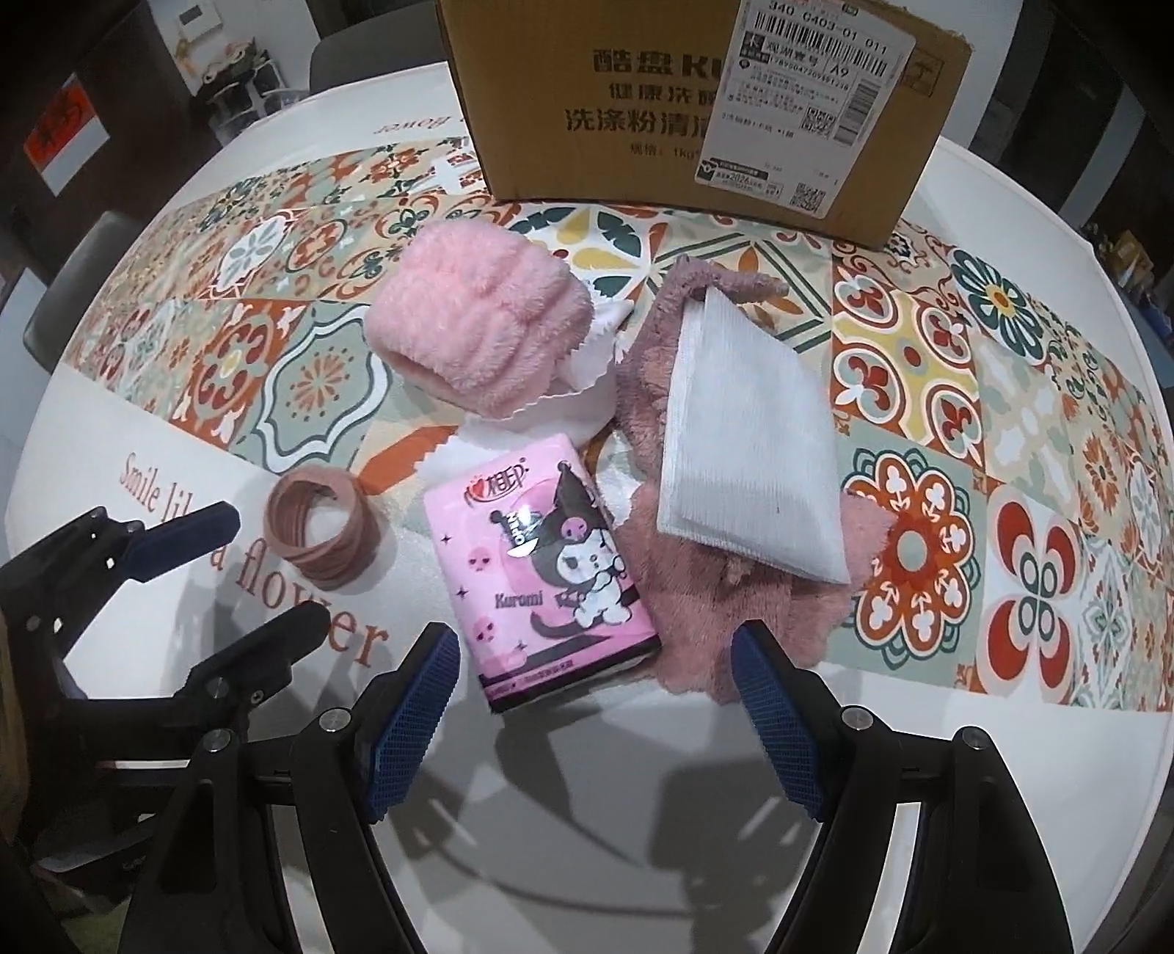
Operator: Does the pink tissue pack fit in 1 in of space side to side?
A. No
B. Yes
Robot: A
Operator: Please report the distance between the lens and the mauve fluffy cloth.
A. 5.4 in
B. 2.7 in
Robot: A
